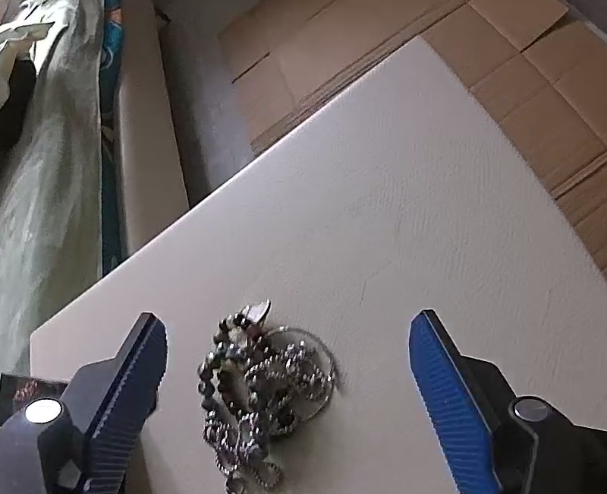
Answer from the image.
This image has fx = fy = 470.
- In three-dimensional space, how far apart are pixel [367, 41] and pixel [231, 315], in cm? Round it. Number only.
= 83
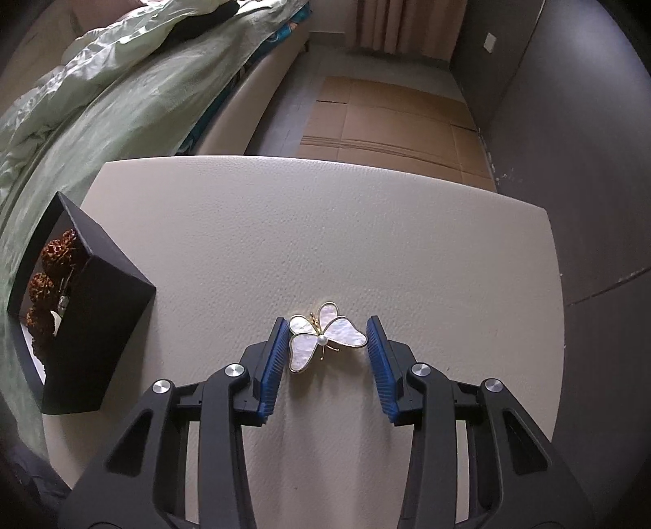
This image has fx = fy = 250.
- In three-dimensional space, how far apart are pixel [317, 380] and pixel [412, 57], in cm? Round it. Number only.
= 164
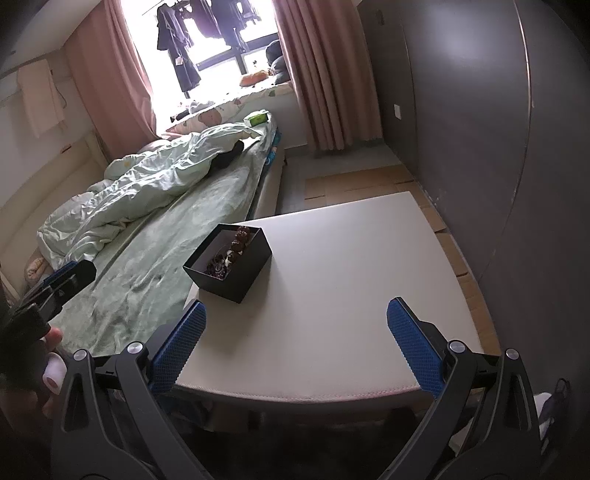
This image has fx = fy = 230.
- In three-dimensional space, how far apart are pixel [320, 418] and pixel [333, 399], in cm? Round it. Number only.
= 46
